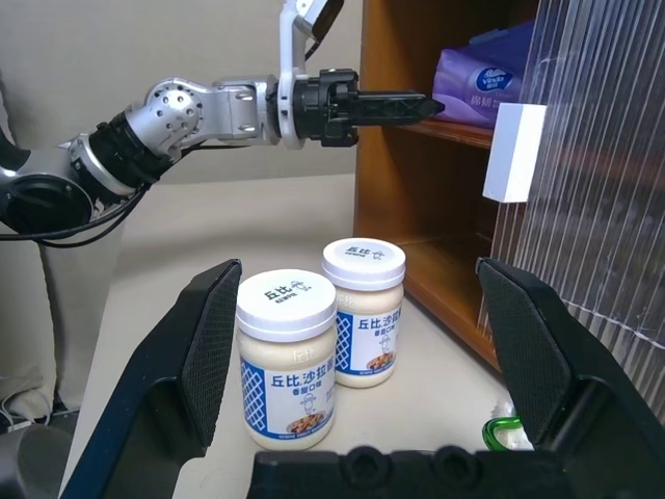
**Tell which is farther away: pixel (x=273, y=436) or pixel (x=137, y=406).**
pixel (x=273, y=436)

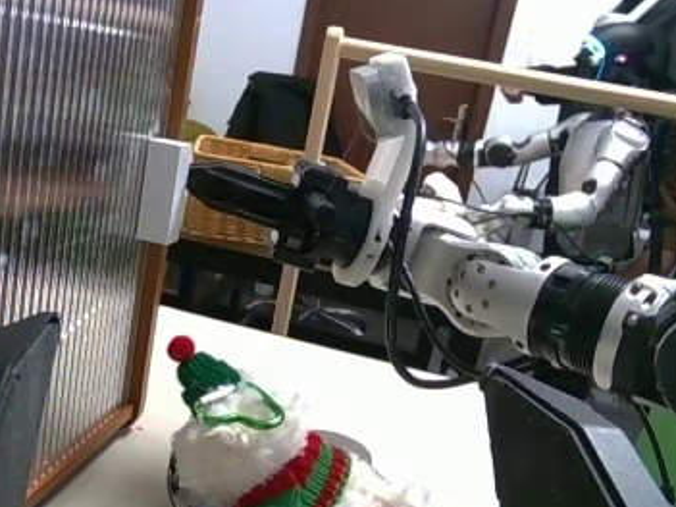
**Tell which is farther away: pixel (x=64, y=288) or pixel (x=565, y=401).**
pixel (x=64, y=288)

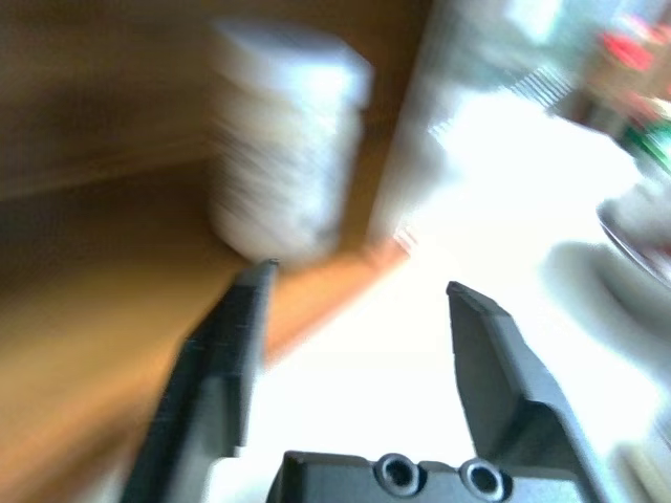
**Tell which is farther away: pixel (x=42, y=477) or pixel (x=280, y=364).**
pixel (x=280, y=364)

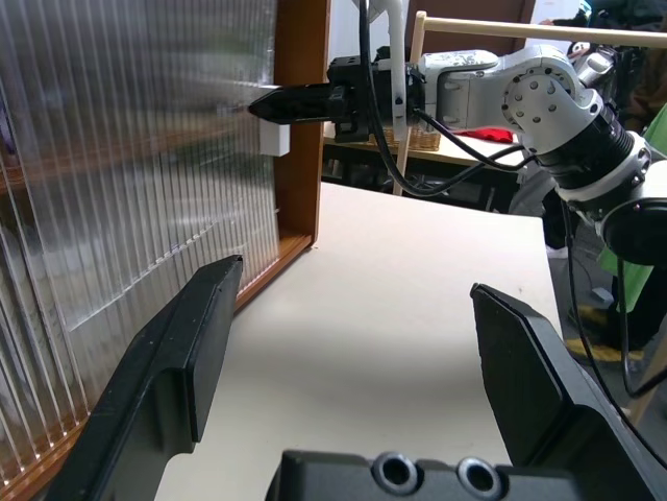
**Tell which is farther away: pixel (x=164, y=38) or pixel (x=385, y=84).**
pixel (x=385, y=84)

